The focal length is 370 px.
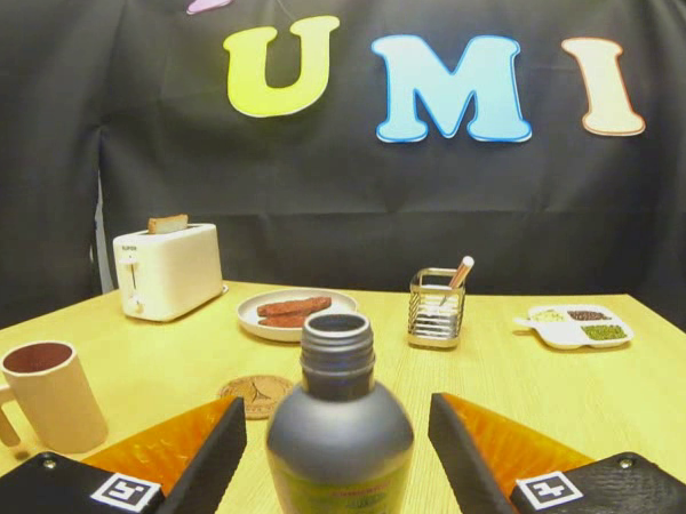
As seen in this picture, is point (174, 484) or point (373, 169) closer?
point (174, 484)

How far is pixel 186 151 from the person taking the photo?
3.110 ft

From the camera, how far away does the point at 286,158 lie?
2.804 feet

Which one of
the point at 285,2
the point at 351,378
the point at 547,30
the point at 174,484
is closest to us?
the point at 174,484

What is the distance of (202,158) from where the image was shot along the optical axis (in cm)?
93.3

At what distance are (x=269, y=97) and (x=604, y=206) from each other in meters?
0.828

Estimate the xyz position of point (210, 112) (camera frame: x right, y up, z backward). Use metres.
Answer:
(-0.356, 0.448, -0.899)

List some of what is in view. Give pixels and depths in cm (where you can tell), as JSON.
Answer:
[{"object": "bottle", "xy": [340, 446], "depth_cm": 11.2}, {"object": "coaster", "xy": [256, 394], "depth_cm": 37.4}, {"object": "cup", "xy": [52, 395], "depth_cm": 21.4}, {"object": "table", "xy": [661, 411]}]

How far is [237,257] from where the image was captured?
3.138ft

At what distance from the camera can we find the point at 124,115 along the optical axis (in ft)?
3.307

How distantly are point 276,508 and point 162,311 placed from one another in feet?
1.597

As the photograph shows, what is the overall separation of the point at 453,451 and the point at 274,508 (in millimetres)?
176

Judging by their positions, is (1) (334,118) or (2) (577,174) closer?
(2) (577,174)

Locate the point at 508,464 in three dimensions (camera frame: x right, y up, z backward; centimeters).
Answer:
(5.1, -7.3, -9.0)

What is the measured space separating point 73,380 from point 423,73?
843mm

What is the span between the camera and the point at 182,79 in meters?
0.913

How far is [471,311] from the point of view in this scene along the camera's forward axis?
597mm

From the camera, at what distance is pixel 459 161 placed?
73.2 cm
